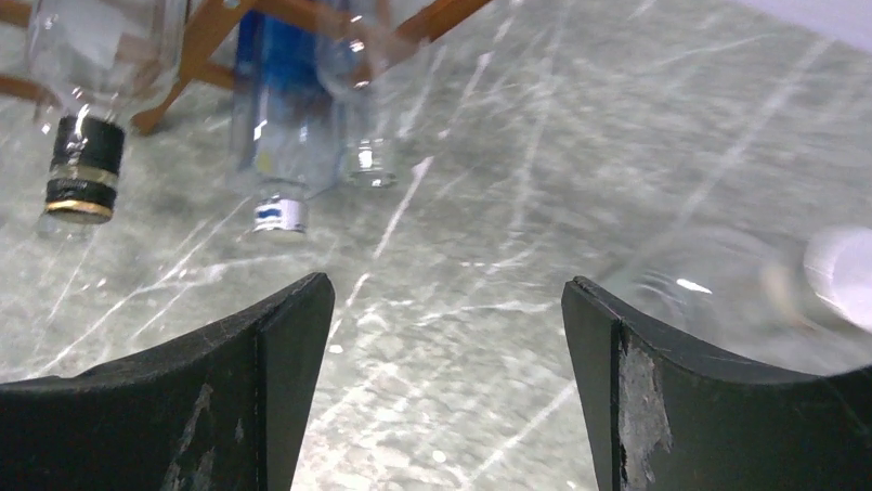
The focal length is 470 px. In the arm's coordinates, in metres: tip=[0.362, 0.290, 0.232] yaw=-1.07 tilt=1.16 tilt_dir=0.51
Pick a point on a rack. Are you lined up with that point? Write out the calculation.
Rack: pixel (283, 8)
Going straight down, the gripper lands at: (464, 334)
Offset right in the image ≈ -0.108 m
Offset up in the image ≈ 0.186 m
Image right, in the arm's axes = (cos(yaw), sin(yaw)) = (cos(-1.07), sin(-1.07)) = (0.480, -0.877)
Image up, in the arm's axes = (-sin(yaw), cos(yaw)) = (0.877, 0.480)
Move = offset right × image right + offset up × image up = -0.108 × (0.480, -0.877) + 0.186 × (0.877, 0.480) = (0.111, 0.184) m
Goal = tip + move = (0.362, 0.290) + (0.111, 0.184) = (0.473, 0.474) m
Length of the move = √(0.111² + 0.184²) = 0.215 m
Lined up (within 0.02 m)? 0.215 ≥ 0.02, so no
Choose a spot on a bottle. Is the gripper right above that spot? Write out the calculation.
Bottle: pixel (107, 18)
Going straight down, the gripper lands at: (464, 334)
Offset right in the image ≈ -0.194 m
Offset up in the image ≈ 0.158 m
Image right, in the arm's axes = (cos(yaw), sin(yaw)) = (cos(-1.07), sin(-1.07)) = (0.480, -0.877)
Image up, in the arm's axes = (-sin(yaw), cos(yaw)) = (0.877, 0.480)
Move = offset right × image right + offset up × image up = -0.194 × (0.480, -0.877) + 0.158 × (0.877, 0.480) = (0.045, 0.246) m
Goal = tip + move = (0.362, 0.290) + (0.045, 0.246) = (0.407, 0.536) m
Length of the move = √(0.045² + 0.246²) = 0.250 m
Lined up (within 0.02 m)? 0.250 ≥ 0.02, so no
